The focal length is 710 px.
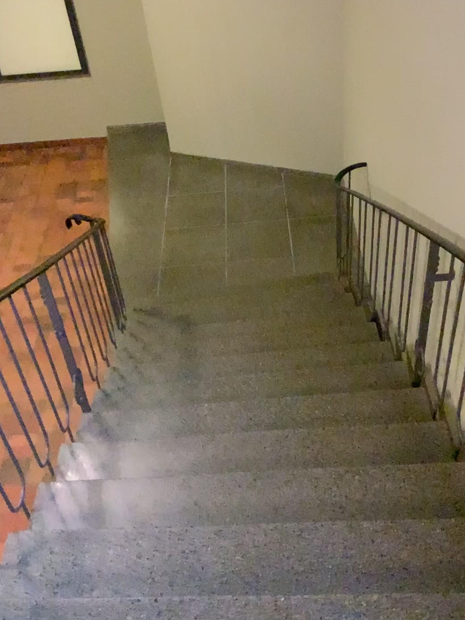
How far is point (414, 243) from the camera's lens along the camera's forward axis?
3.49 m

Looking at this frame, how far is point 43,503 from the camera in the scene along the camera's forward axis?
8.69 ft

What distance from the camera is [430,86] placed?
10.2 feet

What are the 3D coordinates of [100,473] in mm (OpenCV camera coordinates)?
(-514, 637, 2847)

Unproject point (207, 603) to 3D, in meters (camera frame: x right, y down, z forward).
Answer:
(-0.07, 0.82, 2.05)

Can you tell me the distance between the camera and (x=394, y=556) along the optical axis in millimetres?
2223

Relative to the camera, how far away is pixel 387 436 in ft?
9.64

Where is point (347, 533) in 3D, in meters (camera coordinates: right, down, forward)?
(0.37, 0.72, 2.34)

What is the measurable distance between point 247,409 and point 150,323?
1.65 m

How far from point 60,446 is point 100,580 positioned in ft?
3.01

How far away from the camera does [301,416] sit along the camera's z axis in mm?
3206

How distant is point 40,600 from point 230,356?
208 centimetres

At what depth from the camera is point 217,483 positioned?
106 inches

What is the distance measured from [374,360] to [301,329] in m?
0.70

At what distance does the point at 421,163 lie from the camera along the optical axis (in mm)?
3371

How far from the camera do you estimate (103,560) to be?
2.30 m
